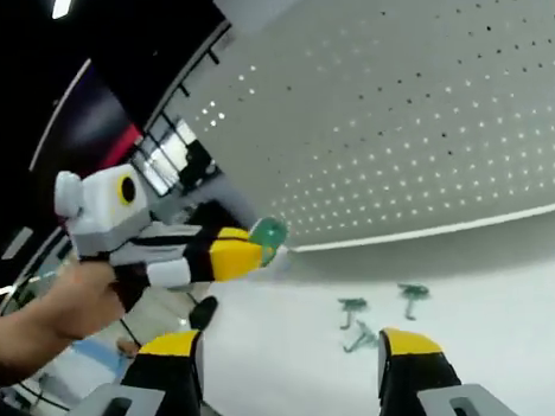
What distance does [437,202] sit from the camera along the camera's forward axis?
30.1 centimetres

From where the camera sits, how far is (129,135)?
60.4cm

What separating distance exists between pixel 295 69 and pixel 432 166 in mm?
211

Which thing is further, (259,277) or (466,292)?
(259,277)

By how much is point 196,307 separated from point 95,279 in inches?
16.07

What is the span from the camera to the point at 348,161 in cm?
33.4

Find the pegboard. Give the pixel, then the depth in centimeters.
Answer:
(440, 125), 23.5 centimeters

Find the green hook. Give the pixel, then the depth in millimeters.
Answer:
(267, 235), 193 millimeters

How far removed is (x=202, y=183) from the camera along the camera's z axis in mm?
2829

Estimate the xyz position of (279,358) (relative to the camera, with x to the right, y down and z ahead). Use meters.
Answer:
(0.000, 0.225, 0.329)

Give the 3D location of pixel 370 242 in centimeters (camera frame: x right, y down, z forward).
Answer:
(16.1, 5.9, 41.2)

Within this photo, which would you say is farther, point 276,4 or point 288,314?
point 276,4

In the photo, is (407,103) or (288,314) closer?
(407,103)

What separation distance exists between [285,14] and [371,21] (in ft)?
0.330

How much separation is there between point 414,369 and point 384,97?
0.274 meters

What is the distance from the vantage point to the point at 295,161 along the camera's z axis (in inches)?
14.87

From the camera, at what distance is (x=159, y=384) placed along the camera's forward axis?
6.1 centimetres

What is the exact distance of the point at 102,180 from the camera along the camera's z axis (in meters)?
0.163

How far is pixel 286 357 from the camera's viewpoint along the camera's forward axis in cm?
32.3
